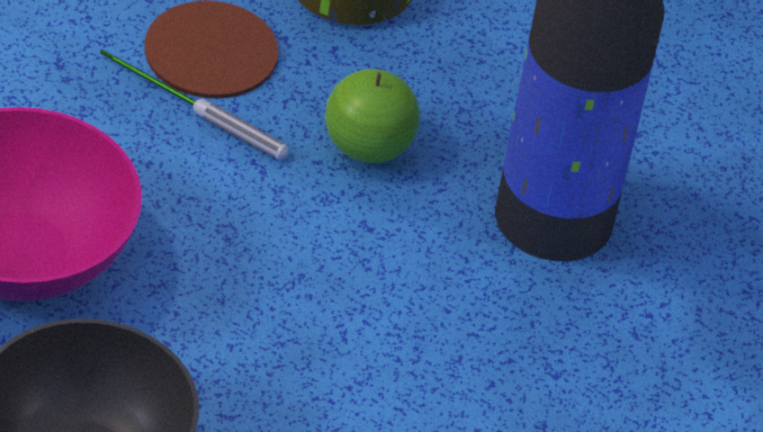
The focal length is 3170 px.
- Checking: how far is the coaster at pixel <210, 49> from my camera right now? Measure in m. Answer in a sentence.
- The coaster at pixel <210, 49> appears at a camera distance of 2.07 m.
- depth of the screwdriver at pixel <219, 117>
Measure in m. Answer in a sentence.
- The distance between the lens and the screwdriver at pixel <219, 117> is 2.02 m.
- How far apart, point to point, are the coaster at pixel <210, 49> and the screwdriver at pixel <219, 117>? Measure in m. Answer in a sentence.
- The distance from the coaster at pixel <210, 49> to the screwdriver at pixel <219, 117> is 0.07 m.
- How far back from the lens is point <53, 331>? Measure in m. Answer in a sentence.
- Seen from the camera, point <53, 331> lies at a depth of 1.84 m.
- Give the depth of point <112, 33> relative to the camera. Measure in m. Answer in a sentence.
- Seen from the camera, point <112, 33> lies at a depth of 2.07 m.
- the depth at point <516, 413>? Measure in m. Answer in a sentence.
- In this image, the depth of point <516, 413> is roughly 1.89 m.
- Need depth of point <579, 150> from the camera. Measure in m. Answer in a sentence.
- In this image, the depth of point <579, 150> is roughly 1.91 m.
